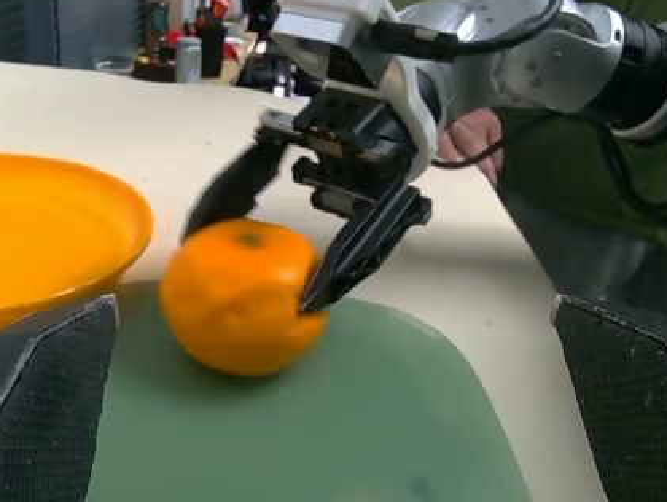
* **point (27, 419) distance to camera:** 0.07 m
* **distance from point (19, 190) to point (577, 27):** 0.35 m
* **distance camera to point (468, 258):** 0.42 m
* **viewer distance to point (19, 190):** 0.40 m
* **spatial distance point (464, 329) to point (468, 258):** 0.09 m
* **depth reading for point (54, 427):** 0.07 m
